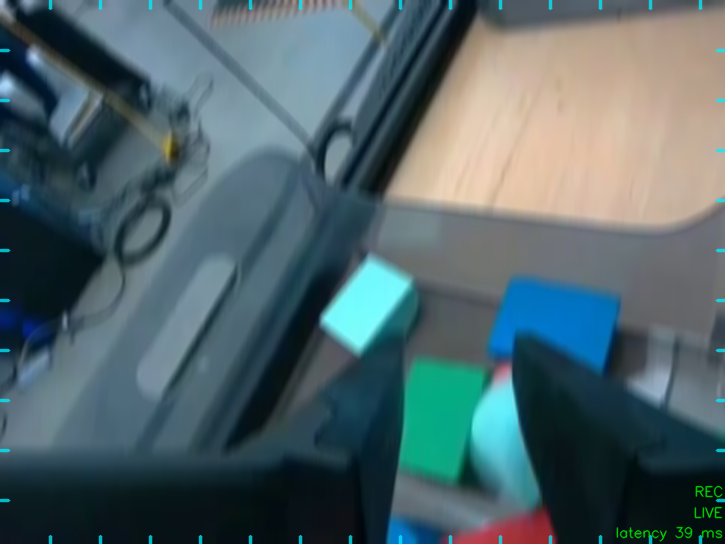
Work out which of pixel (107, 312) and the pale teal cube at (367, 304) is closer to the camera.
the pale teal cube at (367, 304)
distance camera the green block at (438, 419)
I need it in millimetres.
roughly 161 millimeters
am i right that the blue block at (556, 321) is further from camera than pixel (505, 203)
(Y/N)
N
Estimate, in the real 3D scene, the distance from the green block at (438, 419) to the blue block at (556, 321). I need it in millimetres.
roughly 51 millimeters
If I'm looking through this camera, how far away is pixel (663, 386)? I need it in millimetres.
roughly 154 millimeters
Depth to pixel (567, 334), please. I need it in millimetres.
roughly 151 millimeters
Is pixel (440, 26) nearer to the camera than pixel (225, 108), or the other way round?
pixel (440, 26)
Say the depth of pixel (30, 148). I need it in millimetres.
roughly 2433 millimeters
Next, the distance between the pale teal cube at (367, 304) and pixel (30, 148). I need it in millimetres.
roughly 2769 millimeters
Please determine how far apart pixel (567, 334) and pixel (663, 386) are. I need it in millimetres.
roughly 40 millimeters
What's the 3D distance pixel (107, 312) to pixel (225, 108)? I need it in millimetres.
roughly 999 millimeters
